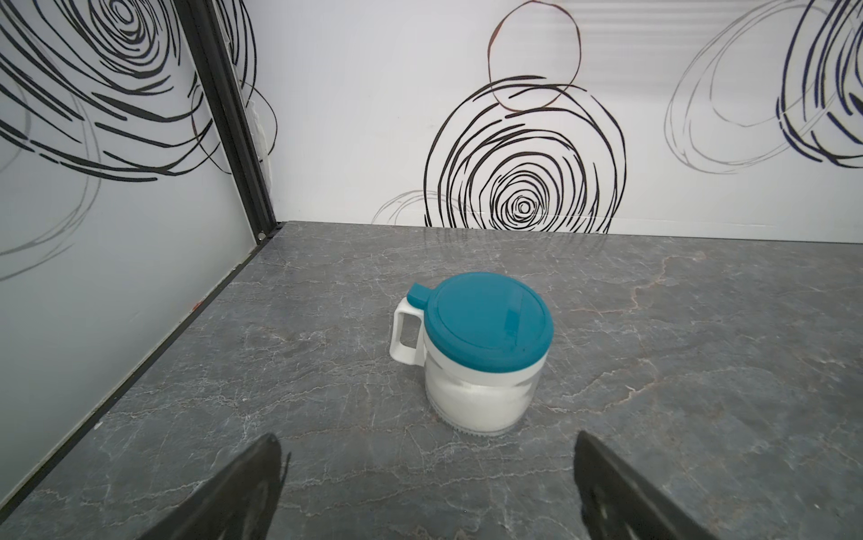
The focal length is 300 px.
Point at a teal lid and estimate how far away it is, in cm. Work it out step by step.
Location: (486, 322)
Edge pixels: (428, 335), (548, 309)
Apparent size = √((548 − 428)² + (335 − 309)²) = 123 px
Real size ≈ 8.3 cm
Distance = focal length × real size ÷ apparent size = 300 × 8.3 ÷ 123 = 20.2 cm
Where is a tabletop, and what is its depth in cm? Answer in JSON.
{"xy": [700, 374], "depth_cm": 26.0}
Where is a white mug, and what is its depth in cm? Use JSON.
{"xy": [477, 397], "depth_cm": 18.9}
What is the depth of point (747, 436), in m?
0.218
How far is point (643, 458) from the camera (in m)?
0.207
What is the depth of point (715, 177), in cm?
45.5
